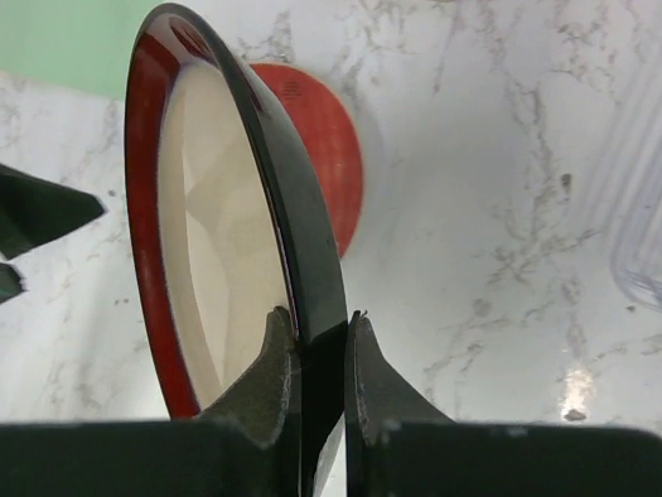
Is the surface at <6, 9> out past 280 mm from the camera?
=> yes
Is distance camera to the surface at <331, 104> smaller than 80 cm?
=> yes
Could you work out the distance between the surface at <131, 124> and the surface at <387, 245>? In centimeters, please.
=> 21.6 cm
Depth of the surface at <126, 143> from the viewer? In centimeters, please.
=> 24.2 cm
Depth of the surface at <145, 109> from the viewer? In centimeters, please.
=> 22.7 cm
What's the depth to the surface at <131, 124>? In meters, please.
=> 0.234 m
